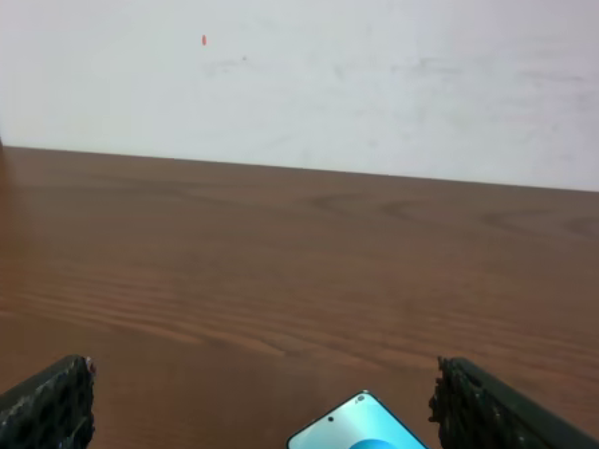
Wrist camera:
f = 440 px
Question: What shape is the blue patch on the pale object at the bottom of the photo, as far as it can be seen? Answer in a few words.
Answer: Rounded, like part of a circle

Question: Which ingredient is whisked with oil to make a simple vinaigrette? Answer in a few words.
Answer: Vinegar

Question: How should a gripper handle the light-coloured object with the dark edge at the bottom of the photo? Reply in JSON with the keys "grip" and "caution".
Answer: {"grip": "close gently on opposite edges", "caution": "avoid scratching or pressing hard on the top face"}

Question: Along the viewing direction, how far away is the white wall seen at (369, 67)?
Answer: 0.541 m.

Question: Depth estimate for the spot seen at (365, 434), please.
Answer: 0.258 m.

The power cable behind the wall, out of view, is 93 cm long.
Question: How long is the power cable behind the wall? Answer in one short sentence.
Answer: The power cable is 93 cm long.

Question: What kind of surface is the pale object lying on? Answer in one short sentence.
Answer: It is lying on a brown surface with a wood grain pattern.

